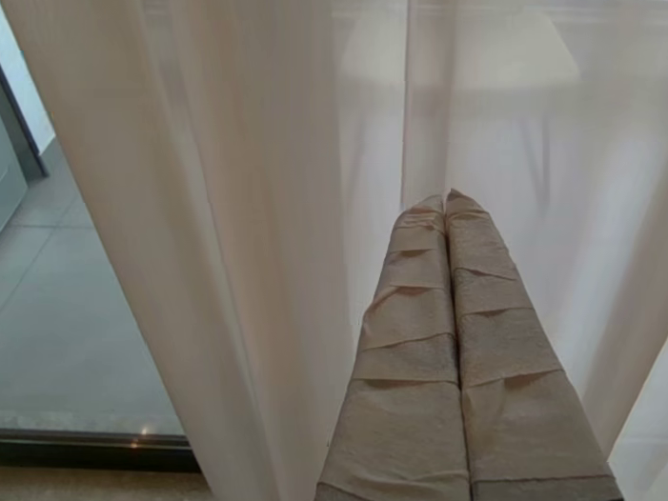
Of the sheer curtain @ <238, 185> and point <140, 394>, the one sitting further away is point <140, 394>.
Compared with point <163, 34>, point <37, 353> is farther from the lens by 94.6 centimetres.
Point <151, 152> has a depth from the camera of 53.7 centimetres.
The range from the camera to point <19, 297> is 153.5 centimetres.
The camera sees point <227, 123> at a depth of 51.3 centimetres.
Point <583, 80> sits 49.1 centimetres from the camera.
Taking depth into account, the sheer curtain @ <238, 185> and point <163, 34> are 13.8 centimetres apart.
